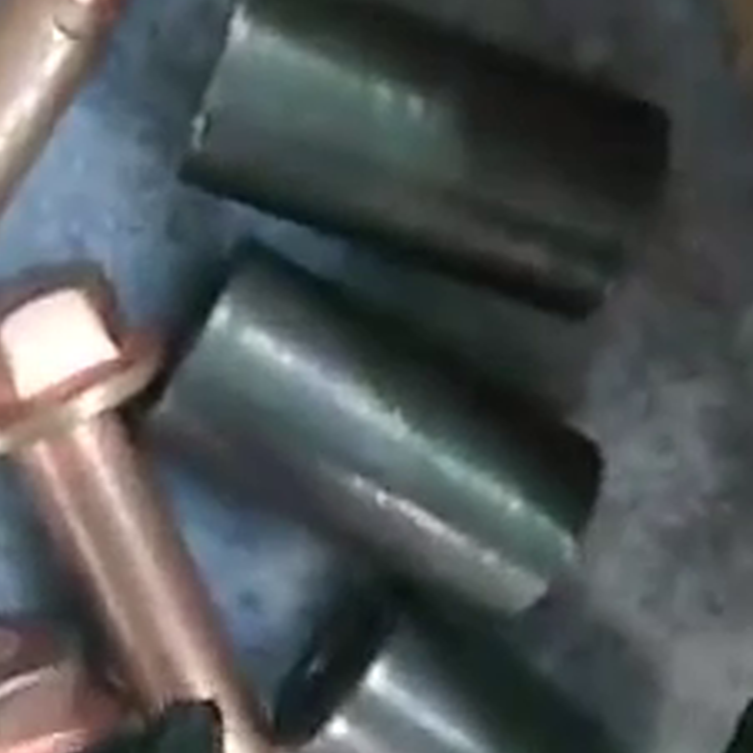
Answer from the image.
- please estimate depth for the outer sleeve
Use cm. Reply in plain English.
- Looks like 11.6 cm.
- Along whichever side is longest, how long is the outer sleeve? Use cm. Reply in plain English.
- That's around 3.6 cm.
- Determine the physical width of the outer sleeve. Use cm. Reply in plain English.
- 1.8 cm wide.
